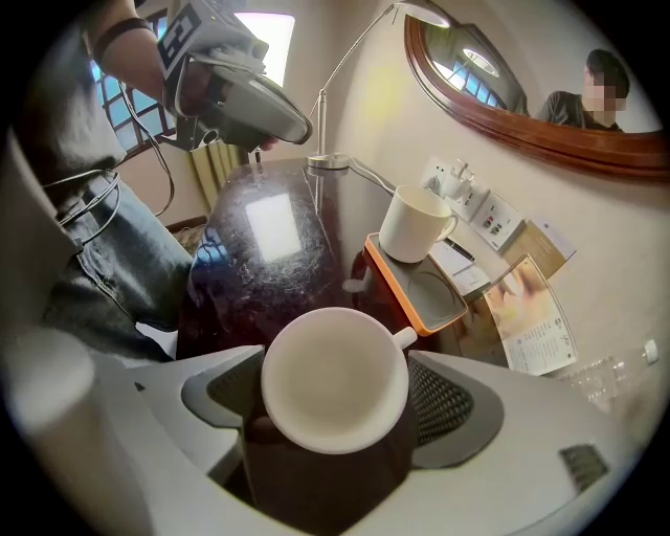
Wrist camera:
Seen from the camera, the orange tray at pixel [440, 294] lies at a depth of 205 millimetres.
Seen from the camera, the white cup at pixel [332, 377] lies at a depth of 100 millimetres.
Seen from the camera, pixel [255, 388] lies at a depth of 85 millimetres.
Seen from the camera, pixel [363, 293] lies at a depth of 217 millimetres.
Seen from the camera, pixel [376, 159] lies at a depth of 553 millimetres.
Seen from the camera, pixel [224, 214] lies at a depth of 310 millimetres.
